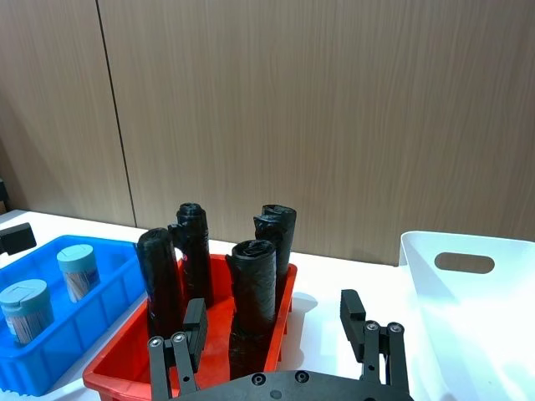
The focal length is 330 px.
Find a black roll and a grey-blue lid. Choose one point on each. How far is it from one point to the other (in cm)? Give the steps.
Black roll: pixel (156, 256), depth ≈ 36.0 cm
Grey-blue lid: pixel (25, 296), depth ≈ 39.6 cm
Difference in the image plane ≈ 18.1 cm
Depth difference = 39.6 − 36.0 = 3.6 cm
Total distance = √(difference in the image plane² + depth difference²) = √(18.1² + 3.6²) = 18.5 cm
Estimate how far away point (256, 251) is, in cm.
34.2
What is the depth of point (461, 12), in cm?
44.8
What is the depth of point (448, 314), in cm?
48.1
